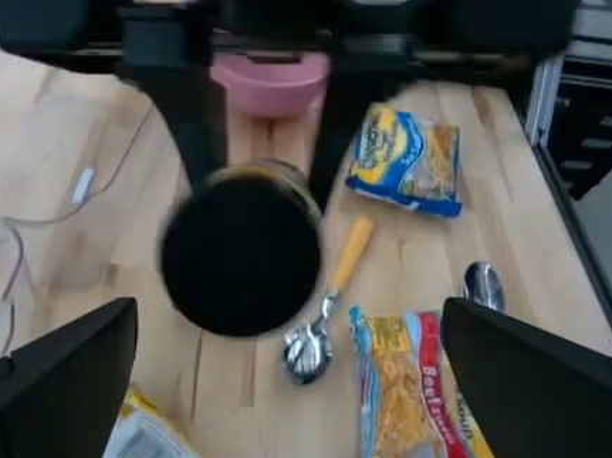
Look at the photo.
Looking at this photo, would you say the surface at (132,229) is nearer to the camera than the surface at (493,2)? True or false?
False.
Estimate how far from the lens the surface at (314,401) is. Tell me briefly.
Roughly 13.6 inches.
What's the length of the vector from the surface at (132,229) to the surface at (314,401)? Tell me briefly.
roughly 8.5 inches
